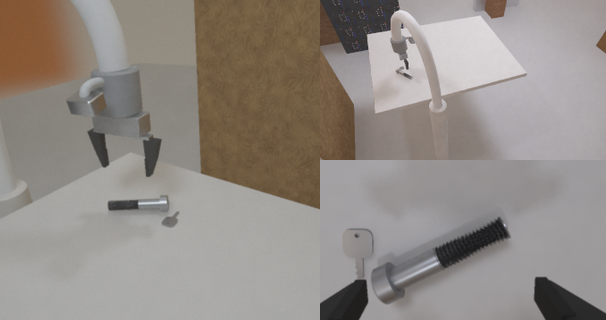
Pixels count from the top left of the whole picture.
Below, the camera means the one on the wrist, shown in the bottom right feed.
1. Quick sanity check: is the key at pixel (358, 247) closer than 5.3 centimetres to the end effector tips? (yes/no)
no
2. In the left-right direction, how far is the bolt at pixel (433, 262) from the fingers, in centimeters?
left by 1.3 centimetres
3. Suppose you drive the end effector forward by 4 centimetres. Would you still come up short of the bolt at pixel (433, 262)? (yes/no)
yes
